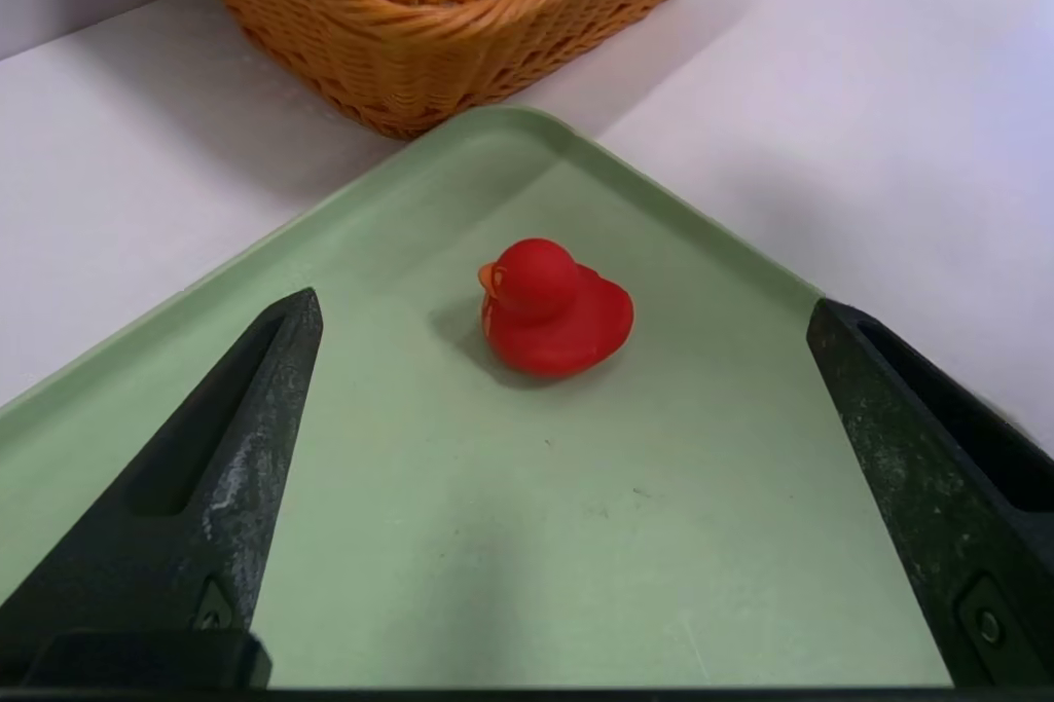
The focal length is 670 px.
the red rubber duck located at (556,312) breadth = 0.051 metres
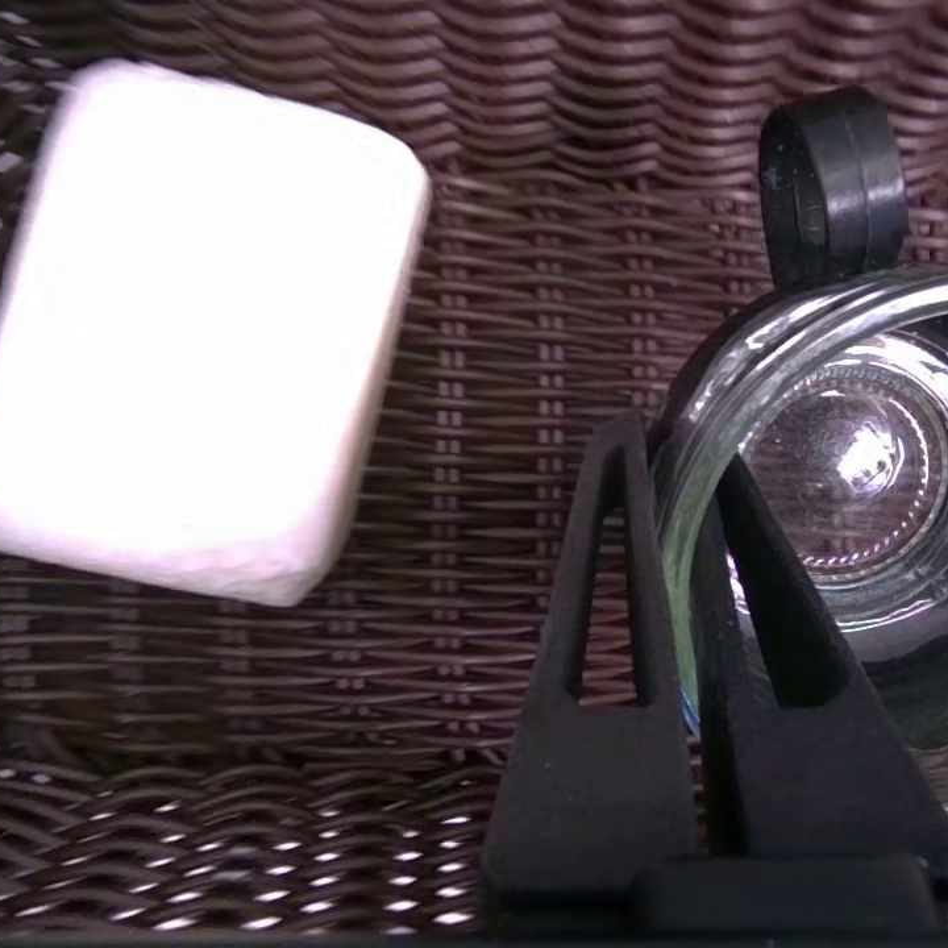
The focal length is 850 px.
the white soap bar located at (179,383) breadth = 0.062 metres
